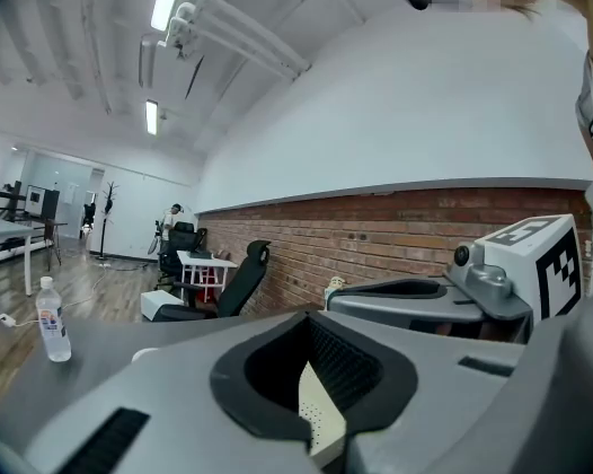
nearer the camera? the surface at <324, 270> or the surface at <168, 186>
the surface at <324, 270>

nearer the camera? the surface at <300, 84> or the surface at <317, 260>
the surface at <317, 260>

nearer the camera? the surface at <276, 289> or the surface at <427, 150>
the surface at <427, 150>

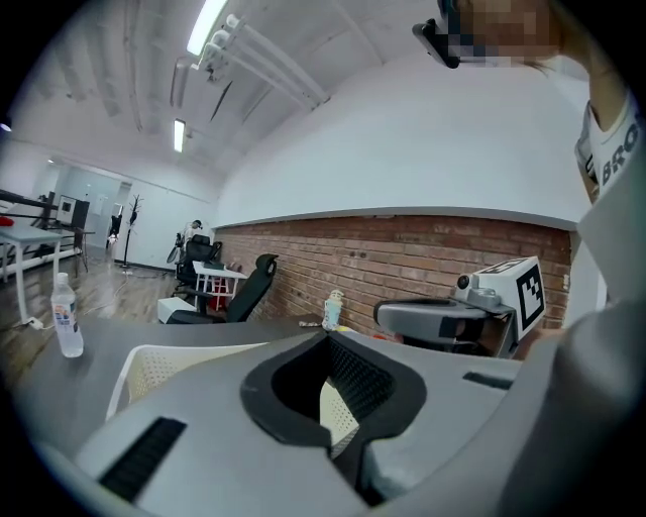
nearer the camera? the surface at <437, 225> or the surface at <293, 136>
the surface at <437, 225>

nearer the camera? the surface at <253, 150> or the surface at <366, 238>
the surface at <366, 238>

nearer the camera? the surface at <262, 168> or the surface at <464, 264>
the surface at <464, 264>

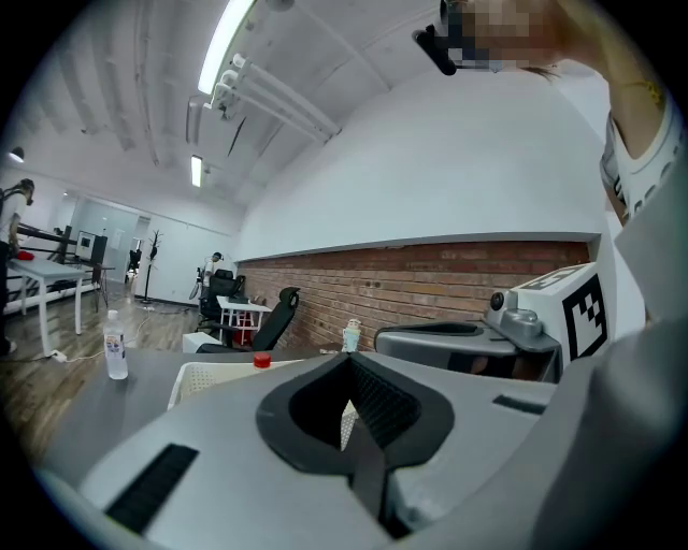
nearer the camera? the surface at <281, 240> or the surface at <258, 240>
the surface at <281, 240>

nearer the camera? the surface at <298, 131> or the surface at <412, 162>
the surface at <412, 162>

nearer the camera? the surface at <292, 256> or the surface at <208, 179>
the surface at <292, 256>

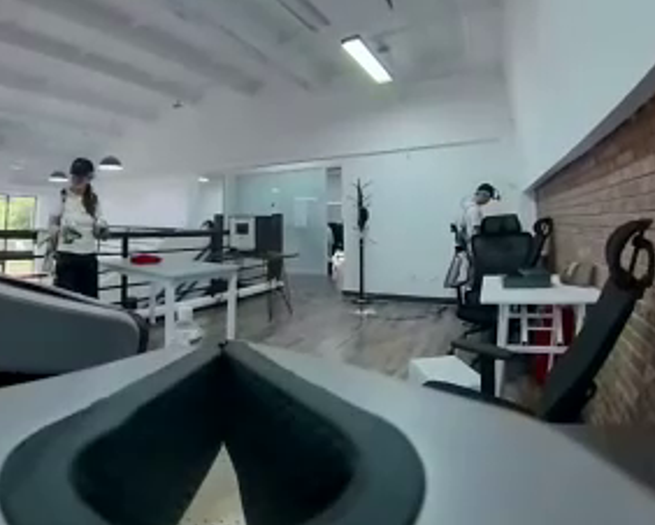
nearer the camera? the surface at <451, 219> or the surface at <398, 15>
the surface at <398, 15>

